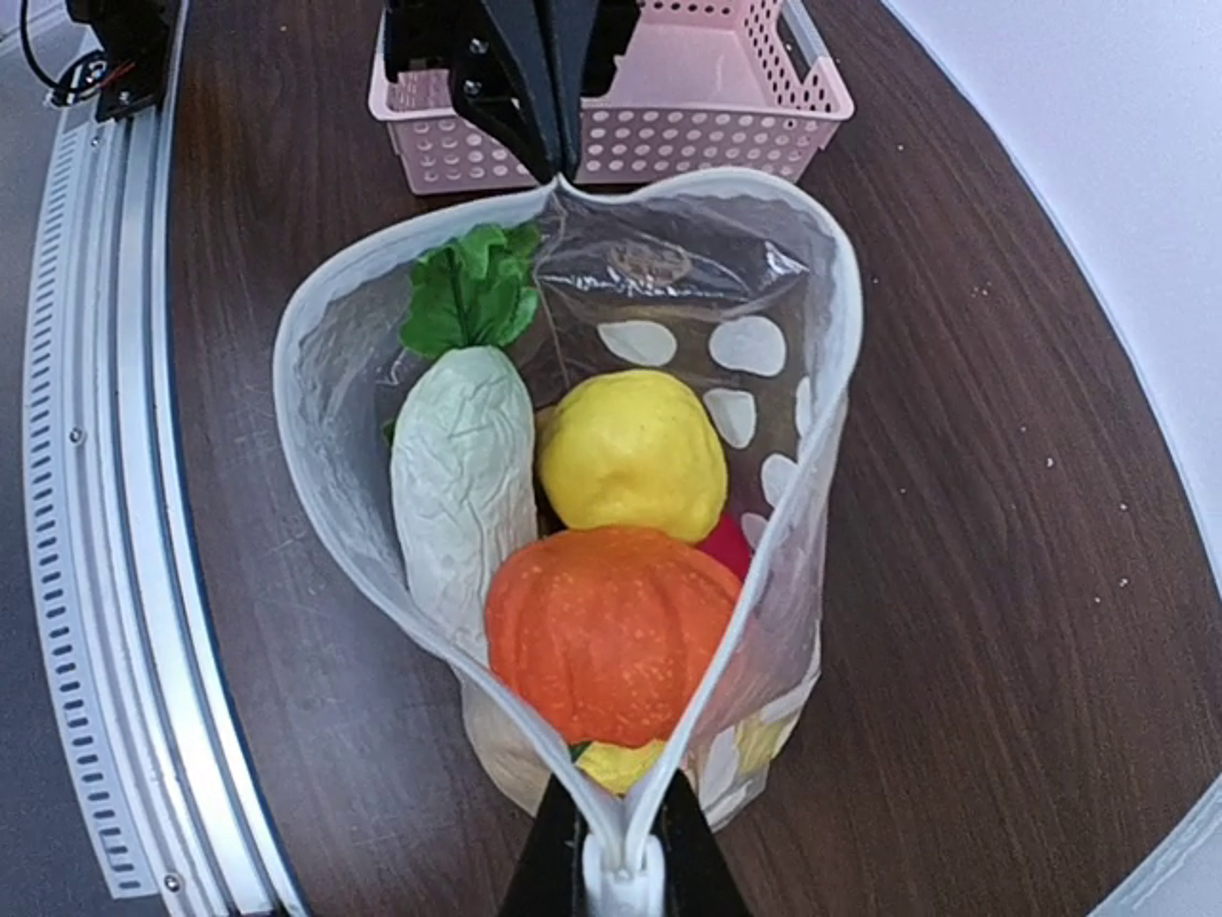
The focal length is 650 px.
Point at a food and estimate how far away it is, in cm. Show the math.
Pixel: (464, 428)
Opposite edges: (392, 443), (533, 444)
Size in the image = √((533 - 392)² + (444 - 443)²) = 141 px
Physical size ≈ 4.5 cm
Distance = focal length × physical size / size in the image = 650 × 4.5 / 141 = 20.7 cm
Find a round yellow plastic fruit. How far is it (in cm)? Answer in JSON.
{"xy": [631, 447], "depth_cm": 21.9}
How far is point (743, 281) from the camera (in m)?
0.20
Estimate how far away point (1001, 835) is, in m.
0.31
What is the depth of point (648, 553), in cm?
19.9
